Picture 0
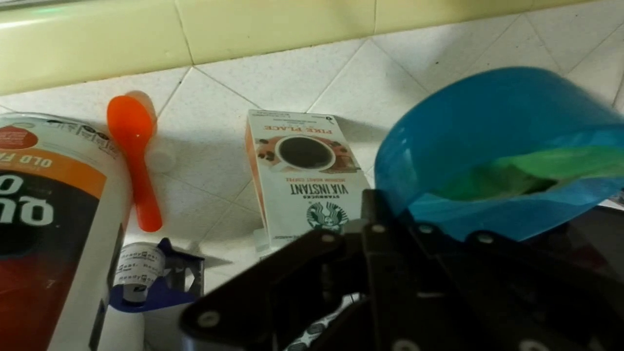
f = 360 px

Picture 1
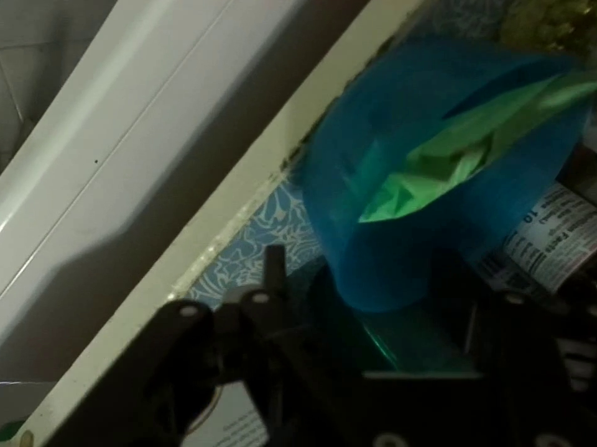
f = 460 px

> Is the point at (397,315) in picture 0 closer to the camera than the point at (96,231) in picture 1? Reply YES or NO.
YES
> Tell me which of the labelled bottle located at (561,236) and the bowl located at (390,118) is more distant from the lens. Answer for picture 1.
The labelled bottle
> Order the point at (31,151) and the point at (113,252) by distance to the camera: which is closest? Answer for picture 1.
The point at (31,151)
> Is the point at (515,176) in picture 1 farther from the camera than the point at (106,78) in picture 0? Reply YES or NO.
NO
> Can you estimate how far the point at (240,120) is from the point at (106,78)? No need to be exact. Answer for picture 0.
110 mm
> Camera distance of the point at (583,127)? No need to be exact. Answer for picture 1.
202 mm
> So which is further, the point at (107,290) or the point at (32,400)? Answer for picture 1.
The point at (32,400)
